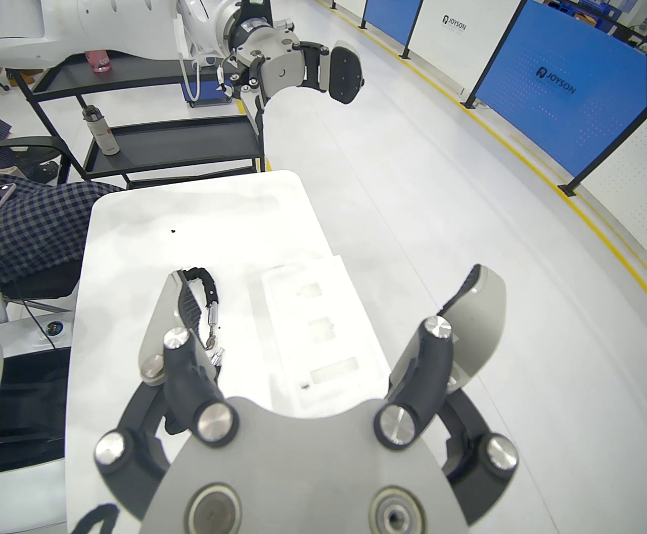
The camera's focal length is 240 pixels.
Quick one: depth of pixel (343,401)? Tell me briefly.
Pixel (343,401) lies at roughly 44 cm from the camera.
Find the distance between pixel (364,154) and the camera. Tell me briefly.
Pixel (364,154) appears at a camera distance of 193 cm.
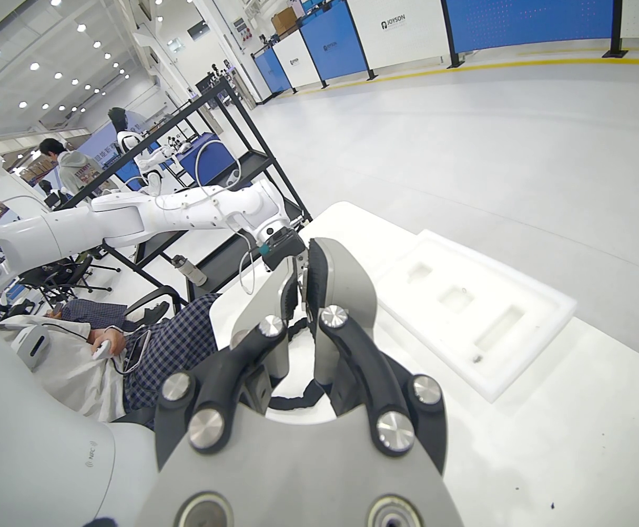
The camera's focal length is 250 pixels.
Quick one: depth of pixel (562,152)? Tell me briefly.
Pixel (562,152) lies at roughly 132 cm from the camera.
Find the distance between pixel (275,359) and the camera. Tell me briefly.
Pixel (275,359) appears at a camera distance of 8 cm.
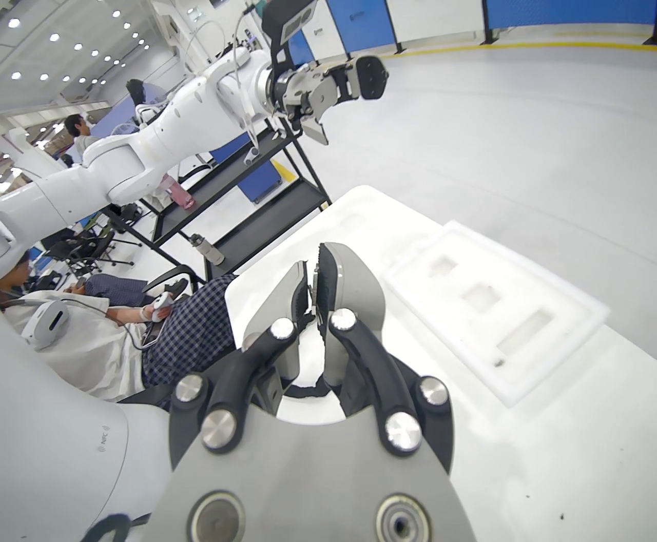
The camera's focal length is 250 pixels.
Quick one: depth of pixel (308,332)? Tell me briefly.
Pixel (308,332) lies at roughly 58 cm from the camera.
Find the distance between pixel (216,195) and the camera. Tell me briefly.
Pixel (216,195) appears at a camera distance of 112 cm.
